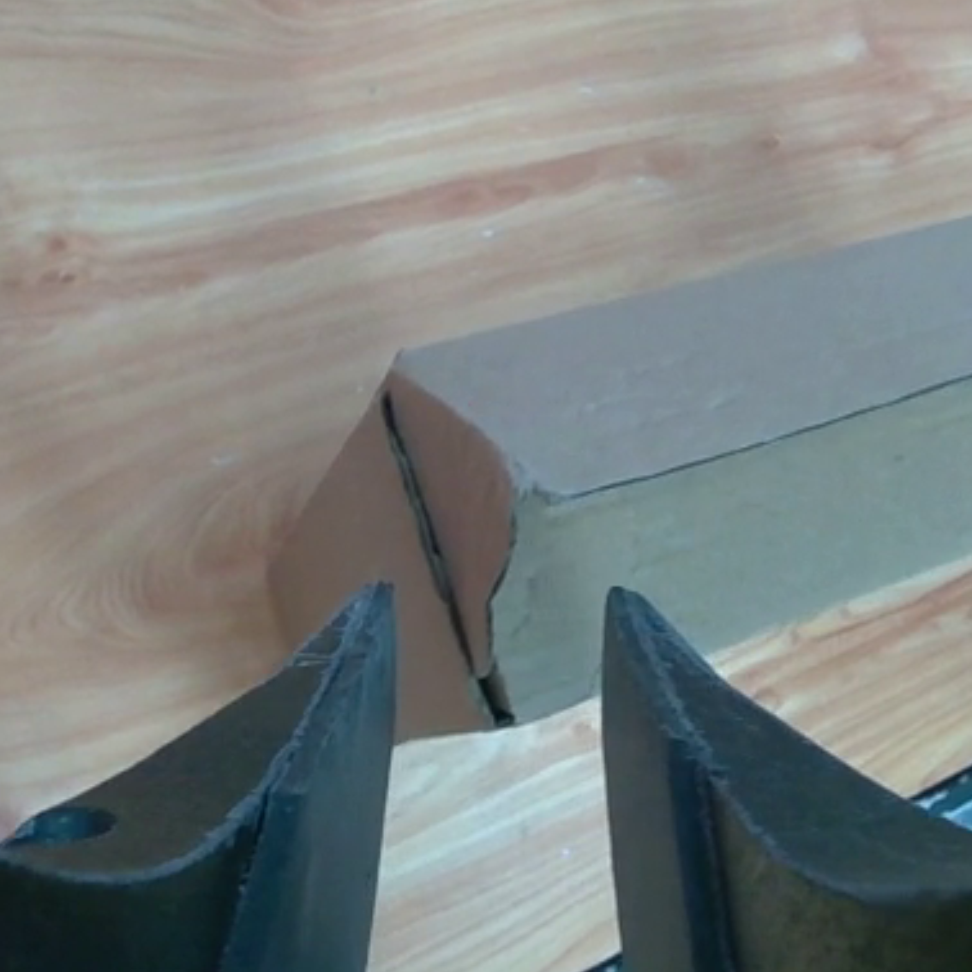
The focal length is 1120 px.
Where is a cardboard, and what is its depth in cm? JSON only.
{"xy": [749, 441], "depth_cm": 16.3}
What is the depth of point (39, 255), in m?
0.349
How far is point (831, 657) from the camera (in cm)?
42.1
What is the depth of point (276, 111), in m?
0.383
